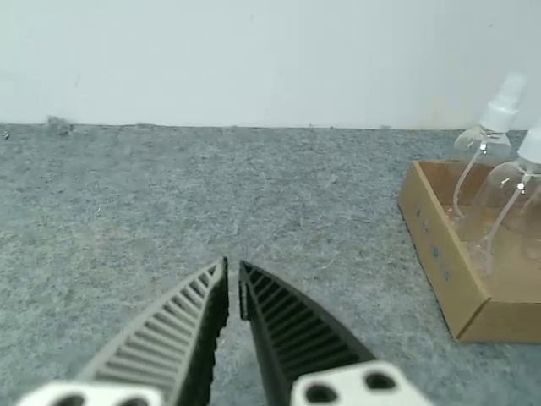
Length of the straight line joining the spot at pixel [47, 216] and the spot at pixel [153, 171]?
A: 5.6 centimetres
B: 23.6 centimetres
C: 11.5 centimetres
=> C
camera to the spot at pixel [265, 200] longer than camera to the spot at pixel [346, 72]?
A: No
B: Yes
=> A
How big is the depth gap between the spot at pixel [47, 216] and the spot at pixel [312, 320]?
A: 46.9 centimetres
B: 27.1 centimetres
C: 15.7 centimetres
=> B
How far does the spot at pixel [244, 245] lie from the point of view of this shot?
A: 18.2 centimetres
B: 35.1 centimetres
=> B
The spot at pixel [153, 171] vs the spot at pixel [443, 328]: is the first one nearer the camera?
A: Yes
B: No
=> B
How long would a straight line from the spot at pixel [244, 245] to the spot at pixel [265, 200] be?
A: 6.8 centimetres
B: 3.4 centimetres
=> A
